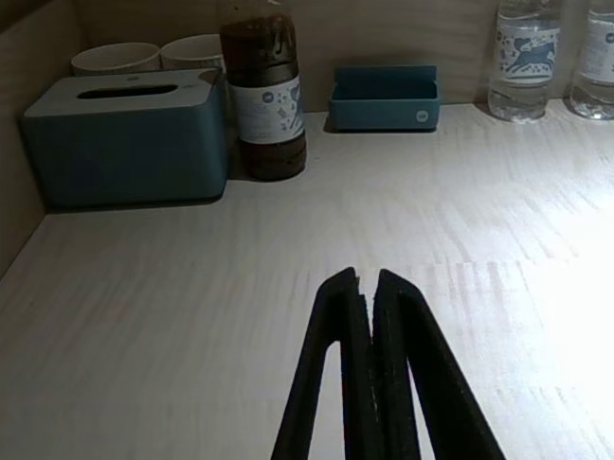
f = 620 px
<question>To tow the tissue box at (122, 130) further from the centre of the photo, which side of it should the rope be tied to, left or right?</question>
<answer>left</answer>
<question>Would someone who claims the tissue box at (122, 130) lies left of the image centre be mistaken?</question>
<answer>no</answer>
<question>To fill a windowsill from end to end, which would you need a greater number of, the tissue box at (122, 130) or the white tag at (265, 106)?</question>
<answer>the white tag</answer>
